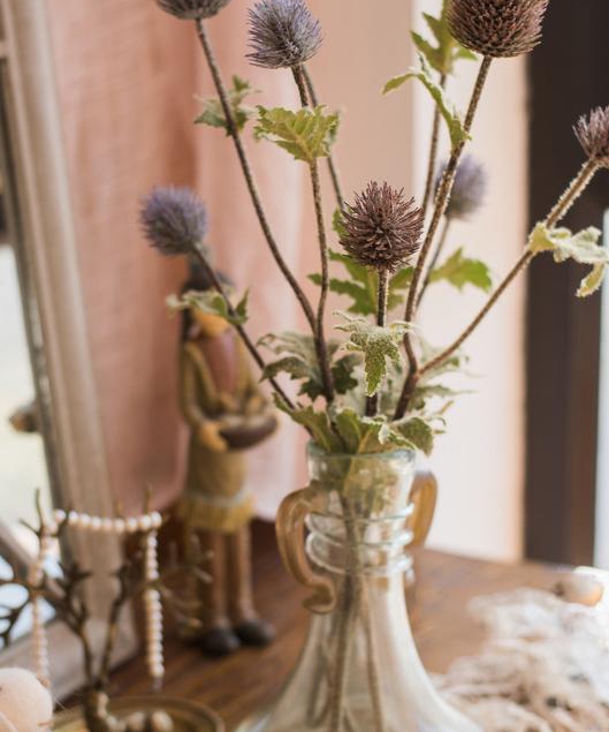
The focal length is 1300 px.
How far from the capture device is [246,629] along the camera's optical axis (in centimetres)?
114

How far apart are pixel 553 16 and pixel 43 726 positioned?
0.92 meters

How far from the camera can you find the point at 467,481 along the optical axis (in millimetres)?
1466

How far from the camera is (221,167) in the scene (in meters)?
1.28

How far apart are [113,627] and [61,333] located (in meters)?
0.25

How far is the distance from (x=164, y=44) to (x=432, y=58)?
53 centimetres

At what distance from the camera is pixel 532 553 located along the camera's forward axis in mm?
1613

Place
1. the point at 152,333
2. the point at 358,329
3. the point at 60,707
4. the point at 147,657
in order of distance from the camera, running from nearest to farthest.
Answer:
the point at 358,329 → the point at 60,707 → the point at 147,657 → the point at 152,333

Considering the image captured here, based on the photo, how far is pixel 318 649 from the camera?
2.92 feet

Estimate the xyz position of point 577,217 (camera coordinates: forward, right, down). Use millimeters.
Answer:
(1452, 302, -164)

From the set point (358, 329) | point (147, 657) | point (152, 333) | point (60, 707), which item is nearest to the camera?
point (358, 329)

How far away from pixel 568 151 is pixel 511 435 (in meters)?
0.34

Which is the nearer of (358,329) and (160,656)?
(358,329)

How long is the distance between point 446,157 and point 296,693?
1.64 ft

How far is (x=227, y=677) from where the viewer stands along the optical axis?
110cm

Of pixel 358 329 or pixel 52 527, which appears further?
pixel 52 527

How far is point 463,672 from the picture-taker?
108cm

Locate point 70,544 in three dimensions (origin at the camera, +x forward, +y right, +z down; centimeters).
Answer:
(109, -20, 15)

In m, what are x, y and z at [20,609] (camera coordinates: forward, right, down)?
(0.91, -0.20, 0.17)

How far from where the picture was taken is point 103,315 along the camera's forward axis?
1.29 m

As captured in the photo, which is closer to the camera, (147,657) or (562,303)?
(147,657)

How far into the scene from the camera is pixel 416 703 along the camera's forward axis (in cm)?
89

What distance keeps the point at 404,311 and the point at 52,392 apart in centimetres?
34
